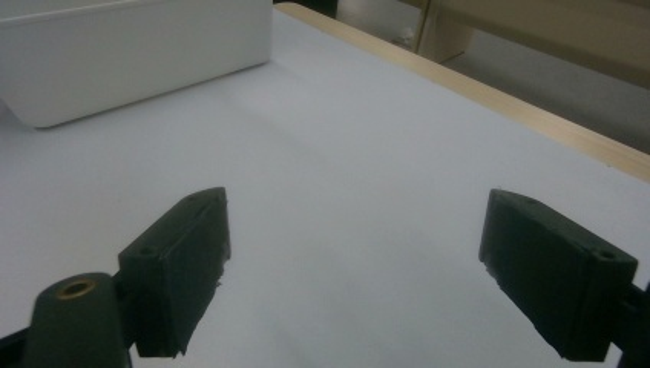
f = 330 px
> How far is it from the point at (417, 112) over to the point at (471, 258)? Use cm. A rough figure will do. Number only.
18
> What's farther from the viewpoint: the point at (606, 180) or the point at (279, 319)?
point at (606, 180)
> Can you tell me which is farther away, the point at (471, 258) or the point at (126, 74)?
point at (126, 74)
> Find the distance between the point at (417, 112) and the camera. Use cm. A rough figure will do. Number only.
36
